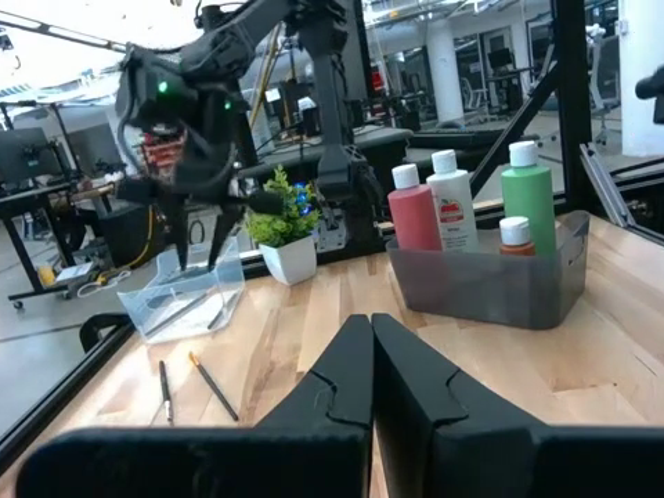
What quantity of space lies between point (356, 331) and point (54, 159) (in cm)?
445.4

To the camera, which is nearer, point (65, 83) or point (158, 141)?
point (158, 141)

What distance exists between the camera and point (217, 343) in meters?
0.574

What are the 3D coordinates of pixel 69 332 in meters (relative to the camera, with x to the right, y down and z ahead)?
(-1.919, 0.613, 3.233)

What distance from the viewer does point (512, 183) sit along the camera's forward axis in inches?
18.41

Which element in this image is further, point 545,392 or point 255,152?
point 255,152

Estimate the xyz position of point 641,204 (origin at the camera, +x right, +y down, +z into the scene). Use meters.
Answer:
(0.489, -0.071, 0.706)

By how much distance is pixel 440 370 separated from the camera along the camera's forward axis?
75 mm

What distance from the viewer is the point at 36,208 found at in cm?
359.7

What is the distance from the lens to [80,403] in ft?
1.649

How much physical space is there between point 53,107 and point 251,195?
189.02 inches

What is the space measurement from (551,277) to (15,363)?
3464 mm

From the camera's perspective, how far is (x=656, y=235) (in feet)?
1.895

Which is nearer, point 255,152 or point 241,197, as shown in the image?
point 241,197

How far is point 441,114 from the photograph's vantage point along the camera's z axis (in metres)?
4.197

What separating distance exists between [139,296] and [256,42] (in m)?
0.374

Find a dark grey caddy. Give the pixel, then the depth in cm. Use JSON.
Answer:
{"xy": [490, 282], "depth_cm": 44.9}

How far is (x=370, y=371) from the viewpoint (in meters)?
0.075
